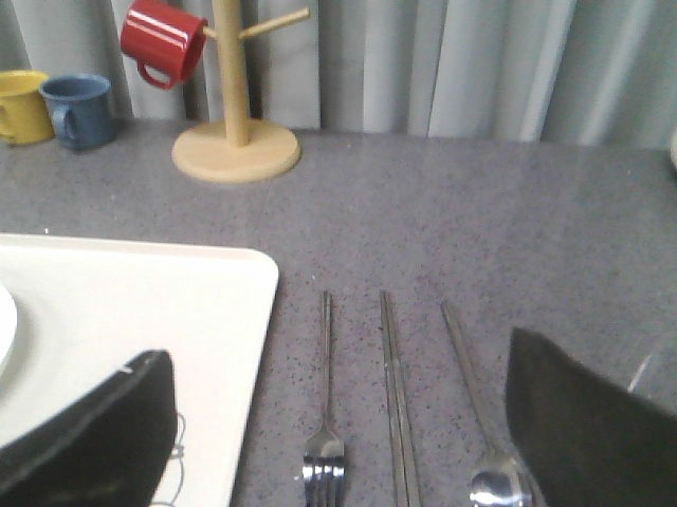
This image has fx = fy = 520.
**Question:** Sliding the spoon at [499, 483] straight sideways in the image until it meets the fork at [323, 454], which direction would it travel: left or right?
**Answer:** left

**Question:** In image pixels, stepping by dx = x of the spoon at [499, 483] minus x of the fork at [323, 454] moves you which way, left or right?
**Answer:** right

